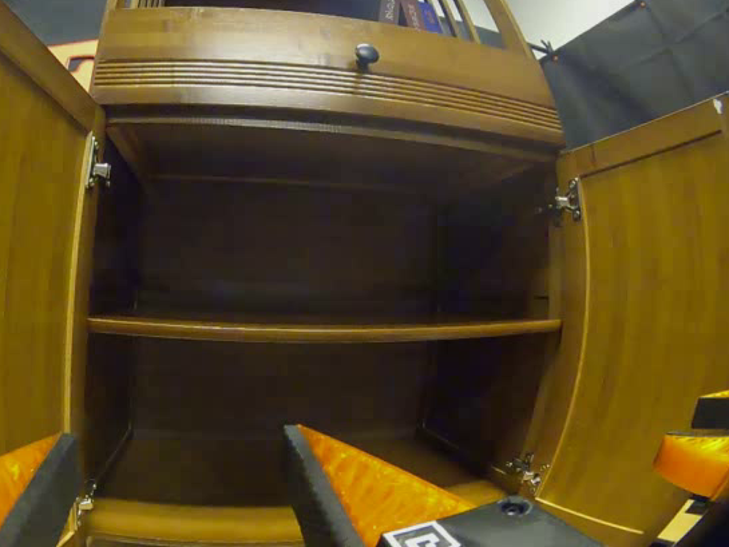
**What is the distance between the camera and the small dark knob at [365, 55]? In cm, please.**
41.3 cm

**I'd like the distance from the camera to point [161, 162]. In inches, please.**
20.2 in

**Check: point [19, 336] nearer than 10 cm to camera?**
no

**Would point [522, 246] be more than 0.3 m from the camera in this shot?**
yes

